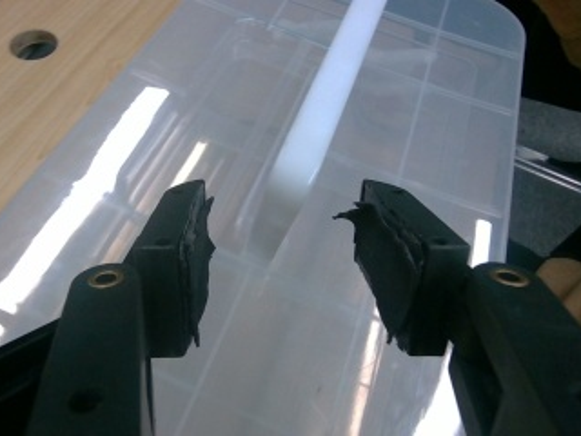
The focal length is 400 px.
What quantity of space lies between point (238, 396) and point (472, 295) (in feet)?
0.798

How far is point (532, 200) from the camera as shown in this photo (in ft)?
4.072

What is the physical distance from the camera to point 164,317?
0.079 meters

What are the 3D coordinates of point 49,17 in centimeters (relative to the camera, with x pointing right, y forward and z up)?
(-27.6, 42.7, 23.1)

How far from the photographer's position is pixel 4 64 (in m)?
0.384

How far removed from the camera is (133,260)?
0.251 ft

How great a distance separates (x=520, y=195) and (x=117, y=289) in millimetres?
1378

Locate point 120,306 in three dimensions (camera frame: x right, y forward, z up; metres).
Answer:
(-0.029, 0.065, -0.015)

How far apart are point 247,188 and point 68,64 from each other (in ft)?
0.814

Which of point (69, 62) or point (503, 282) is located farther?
point (69, 62)

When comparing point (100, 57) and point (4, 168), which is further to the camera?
point (100, 57)

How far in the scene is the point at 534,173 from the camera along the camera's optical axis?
1.286 metres

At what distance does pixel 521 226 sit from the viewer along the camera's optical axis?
119.3 cm

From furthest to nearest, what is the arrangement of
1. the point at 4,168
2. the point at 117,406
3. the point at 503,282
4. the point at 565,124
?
the point at 565,124, the point at 4,168, the point at 503,282, the point at 117,406

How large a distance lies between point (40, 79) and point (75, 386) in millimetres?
438

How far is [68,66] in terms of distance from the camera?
397mm

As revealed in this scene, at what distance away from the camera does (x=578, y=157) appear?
1.330 m
